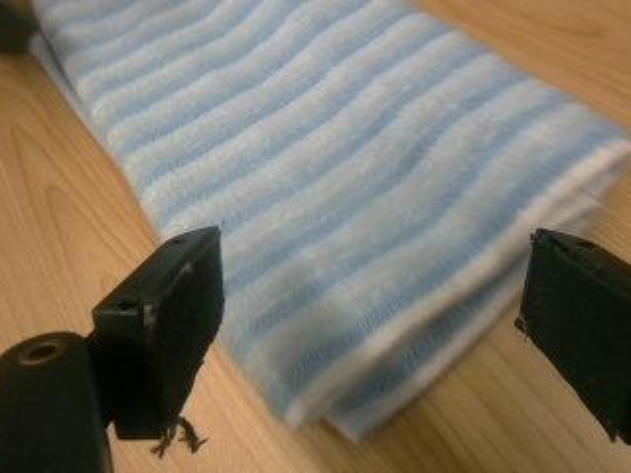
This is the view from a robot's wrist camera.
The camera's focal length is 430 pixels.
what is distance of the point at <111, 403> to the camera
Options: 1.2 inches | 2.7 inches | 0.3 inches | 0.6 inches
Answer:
2.7 inches
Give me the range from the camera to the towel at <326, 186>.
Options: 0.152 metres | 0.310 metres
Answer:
0.152 metres
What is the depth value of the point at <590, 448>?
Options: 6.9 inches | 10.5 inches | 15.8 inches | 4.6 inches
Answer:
4.6 inches
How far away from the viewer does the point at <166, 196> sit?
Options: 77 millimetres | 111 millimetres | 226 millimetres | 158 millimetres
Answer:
158 millimetres
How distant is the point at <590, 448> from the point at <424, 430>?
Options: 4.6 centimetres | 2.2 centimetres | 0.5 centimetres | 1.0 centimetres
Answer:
4.6 centimetres
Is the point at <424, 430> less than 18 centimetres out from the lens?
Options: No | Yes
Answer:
Yes
